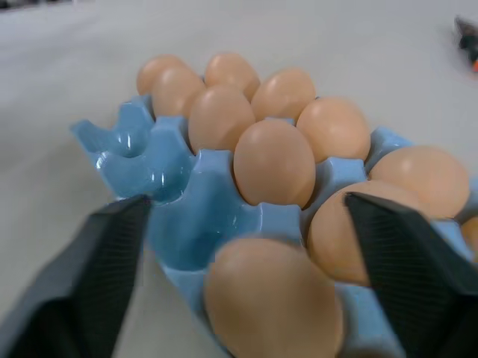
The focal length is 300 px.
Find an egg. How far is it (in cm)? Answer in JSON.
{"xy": [272, 306], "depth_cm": 9.4}
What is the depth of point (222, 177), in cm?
15.1
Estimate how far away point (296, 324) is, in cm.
9.2
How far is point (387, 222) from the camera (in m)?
0.078
